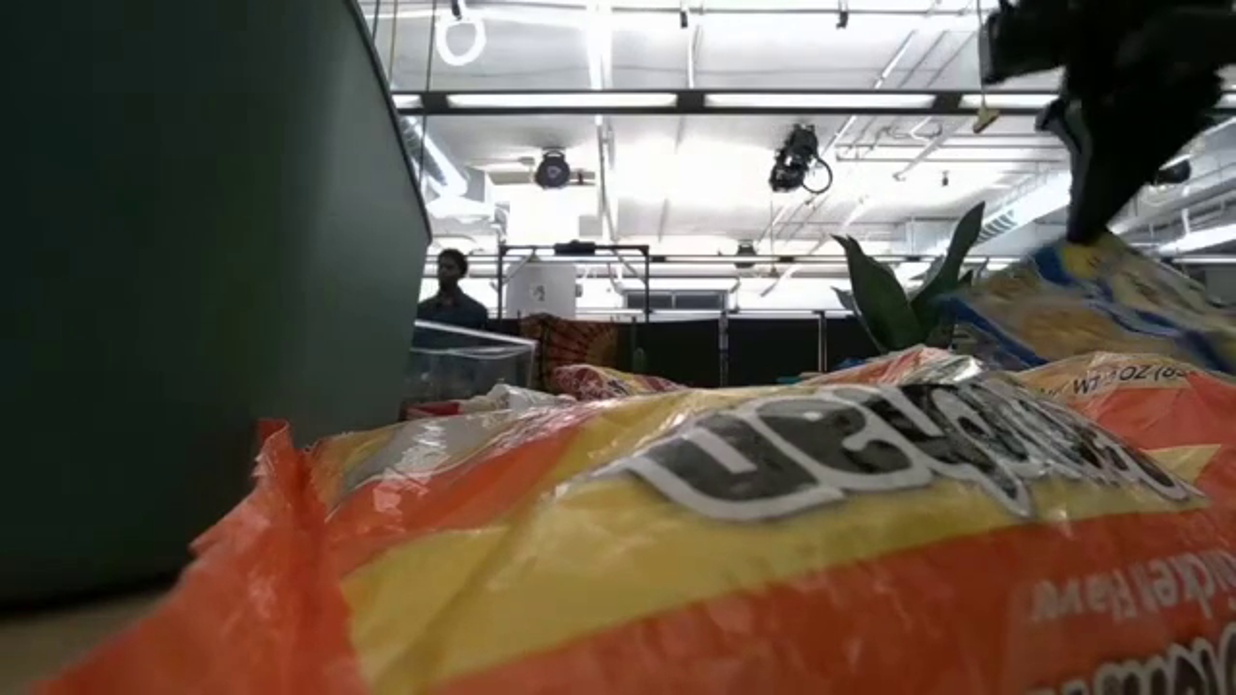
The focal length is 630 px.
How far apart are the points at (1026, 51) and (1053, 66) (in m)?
0.04
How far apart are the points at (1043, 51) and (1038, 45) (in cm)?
0.4
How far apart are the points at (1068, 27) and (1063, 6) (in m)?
0.01
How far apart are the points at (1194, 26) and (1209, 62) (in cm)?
1.7
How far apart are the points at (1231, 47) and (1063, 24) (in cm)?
7.8
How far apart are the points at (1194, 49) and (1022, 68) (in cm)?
10.9
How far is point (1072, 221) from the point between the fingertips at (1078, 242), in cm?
1.3
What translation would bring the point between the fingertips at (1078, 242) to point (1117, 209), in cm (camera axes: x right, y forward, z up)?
0.9, -1.7, 1.6
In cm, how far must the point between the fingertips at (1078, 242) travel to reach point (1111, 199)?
2.8
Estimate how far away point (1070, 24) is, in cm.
32.3
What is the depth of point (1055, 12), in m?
0.33
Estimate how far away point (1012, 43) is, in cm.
34.8
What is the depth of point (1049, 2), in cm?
32.5
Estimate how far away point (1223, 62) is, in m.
0.27
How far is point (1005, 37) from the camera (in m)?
0.34
